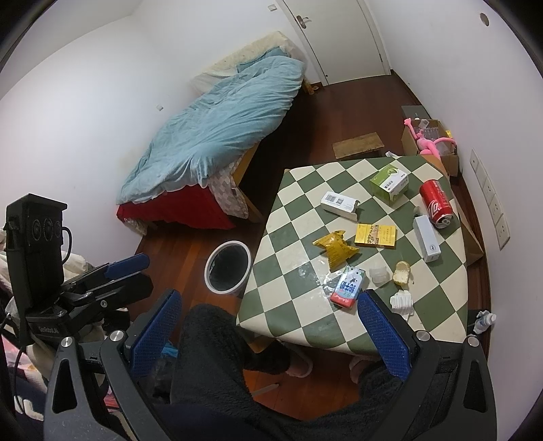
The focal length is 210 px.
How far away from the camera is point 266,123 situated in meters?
1.099

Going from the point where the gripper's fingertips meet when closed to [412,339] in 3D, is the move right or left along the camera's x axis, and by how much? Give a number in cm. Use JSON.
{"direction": "right", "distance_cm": 5.5}

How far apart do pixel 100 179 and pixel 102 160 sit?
8.22 inches

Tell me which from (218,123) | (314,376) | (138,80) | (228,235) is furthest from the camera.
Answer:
(138,80)

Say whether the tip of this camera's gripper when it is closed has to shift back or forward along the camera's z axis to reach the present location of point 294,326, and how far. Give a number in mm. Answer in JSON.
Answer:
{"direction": "forward", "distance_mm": 329}

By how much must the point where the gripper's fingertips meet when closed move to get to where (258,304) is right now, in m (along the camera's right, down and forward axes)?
(-0.035, 0.161, 0.409)

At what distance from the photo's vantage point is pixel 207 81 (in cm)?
234.3

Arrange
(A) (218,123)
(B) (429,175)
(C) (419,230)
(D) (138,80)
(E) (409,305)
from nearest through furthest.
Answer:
(E) (409,305)
(C) (419,230)
(B) (429,175)
(A) (218,123)
(D) (138,80)

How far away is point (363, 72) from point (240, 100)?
1752 millimetres

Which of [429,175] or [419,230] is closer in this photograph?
[419,230]

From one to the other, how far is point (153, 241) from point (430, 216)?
2.219 meters

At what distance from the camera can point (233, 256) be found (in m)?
1.025

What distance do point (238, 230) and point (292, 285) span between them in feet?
3.064

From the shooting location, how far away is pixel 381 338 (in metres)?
0.077

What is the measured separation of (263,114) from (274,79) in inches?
27.41

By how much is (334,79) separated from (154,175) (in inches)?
95.37

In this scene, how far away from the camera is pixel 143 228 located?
1.989m

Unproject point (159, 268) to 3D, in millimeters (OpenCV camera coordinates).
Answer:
(-983, 325, 1648)

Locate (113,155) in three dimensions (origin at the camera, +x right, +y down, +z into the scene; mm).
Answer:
(-1685, -813, 1670)

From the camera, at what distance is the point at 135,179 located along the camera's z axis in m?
1.516

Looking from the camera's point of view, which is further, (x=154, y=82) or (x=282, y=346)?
(x=154, y=82)

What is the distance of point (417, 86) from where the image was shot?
41.82 inches

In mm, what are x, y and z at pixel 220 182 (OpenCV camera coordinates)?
(-252, -246, 1013)

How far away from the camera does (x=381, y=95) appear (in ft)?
5.123

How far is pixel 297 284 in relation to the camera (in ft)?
1.696

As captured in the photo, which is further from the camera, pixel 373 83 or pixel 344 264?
pixel 373 83

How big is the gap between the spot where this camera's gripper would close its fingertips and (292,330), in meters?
0.384
